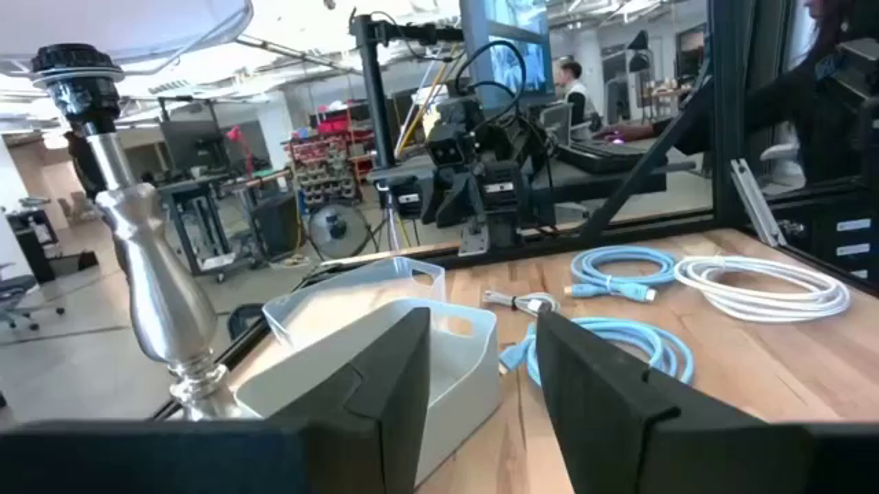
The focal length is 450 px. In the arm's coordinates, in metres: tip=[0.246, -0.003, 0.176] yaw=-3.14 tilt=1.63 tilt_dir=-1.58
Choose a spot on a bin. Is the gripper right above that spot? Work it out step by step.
Bin: at (345, 345)
Spot straight below the gripper: below the picture
Gap right in the picture ≈ -0.133 m
Gap up in the picture ≈ 0.283 m
Picture right, in the arm's axes = (cos(yaw), sin(yaw)) = (cos(-3.14), sin(-3.14)) = (-1.000, -0.002)
Picture up, in the arm's axes = (-sin(yaw), cos(yaw)) = (0.002, -1.000)
Move = gap right × picture right + gap up × picture up = -0.133 × (-1.000, -0.002) + 0.283 × (0.002, -1.000) = (0.134, -0.283) m
Goal = tip + move = (0.246, -0.003) + (0.134, -0.283) = (0.380, -0.286) m
Length of the move = √(0.134² + (-0.283)²) = 0.313 m
Lined up (within 0.02 m)? 0.313 ≥ 0.02, so no
